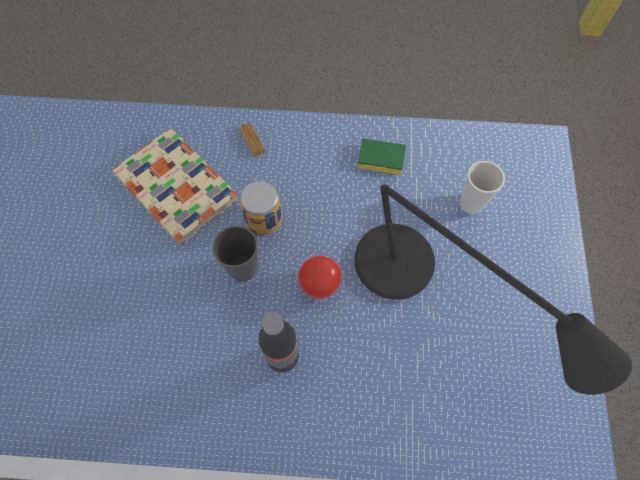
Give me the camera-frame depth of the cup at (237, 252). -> 1054 millimeters
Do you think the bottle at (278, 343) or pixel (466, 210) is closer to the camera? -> The bottle at (278, 343)
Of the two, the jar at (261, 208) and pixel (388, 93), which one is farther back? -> Pixel (388, 93)
